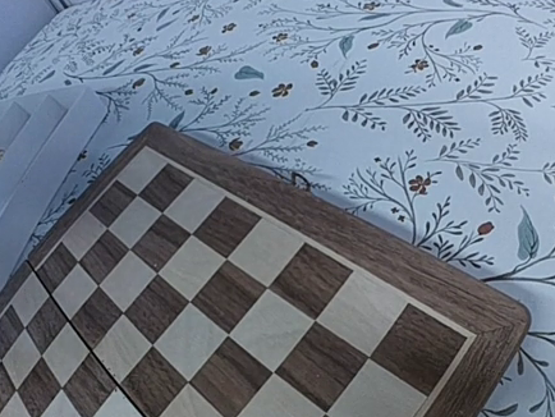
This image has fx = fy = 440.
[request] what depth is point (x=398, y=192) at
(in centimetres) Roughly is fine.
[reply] 25 cm
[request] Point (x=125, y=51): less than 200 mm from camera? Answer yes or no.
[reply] no
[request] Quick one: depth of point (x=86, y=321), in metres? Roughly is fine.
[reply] 0.23 m
